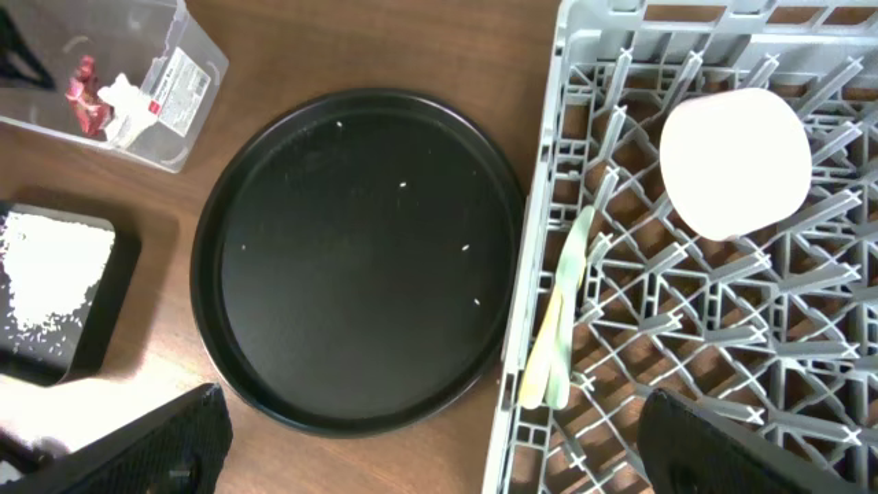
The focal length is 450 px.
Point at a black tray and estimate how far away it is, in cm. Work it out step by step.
Pixel: (354, 251)
Endpoints: (325, 434), (382, 89)
Size in pixels = sqrt((382 - 325)^2 + (434 - 89)^2) = 350 px
Physical size ≈ 36.1 cm
Distance = focal length * physical size / size in pixels = 450 * 36.1 / 350 = 46.4 cm
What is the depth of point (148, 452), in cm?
6.9
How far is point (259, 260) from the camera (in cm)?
48.9
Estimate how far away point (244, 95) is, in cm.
55.3
